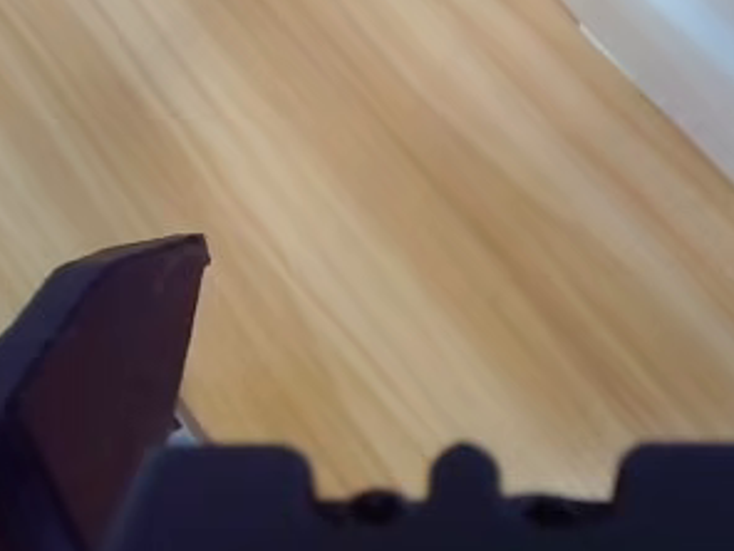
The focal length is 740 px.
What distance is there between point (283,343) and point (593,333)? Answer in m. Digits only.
0.152
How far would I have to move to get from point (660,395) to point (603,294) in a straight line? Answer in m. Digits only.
0.048
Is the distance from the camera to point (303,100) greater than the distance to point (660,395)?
Yes.
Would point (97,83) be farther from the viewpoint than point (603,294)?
Yes.
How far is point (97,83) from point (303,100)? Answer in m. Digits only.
0.129
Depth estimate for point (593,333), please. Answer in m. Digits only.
0.305
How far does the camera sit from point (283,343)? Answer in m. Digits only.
0.370
